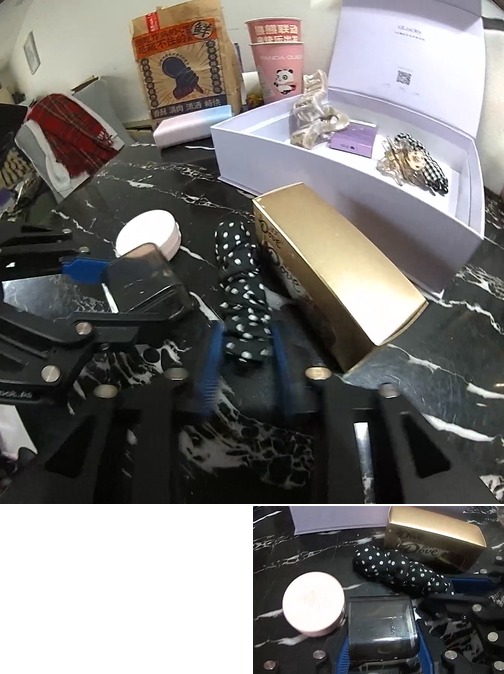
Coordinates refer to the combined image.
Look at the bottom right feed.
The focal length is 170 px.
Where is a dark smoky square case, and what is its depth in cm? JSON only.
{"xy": [381, 629], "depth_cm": 10.2}
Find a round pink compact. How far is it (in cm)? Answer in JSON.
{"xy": [314, 604], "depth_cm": 11.9}
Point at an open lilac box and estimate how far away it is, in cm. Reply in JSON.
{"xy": [378, 507], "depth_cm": 18.0}
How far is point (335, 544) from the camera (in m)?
0.18
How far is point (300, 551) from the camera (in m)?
0.17
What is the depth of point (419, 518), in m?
0.15
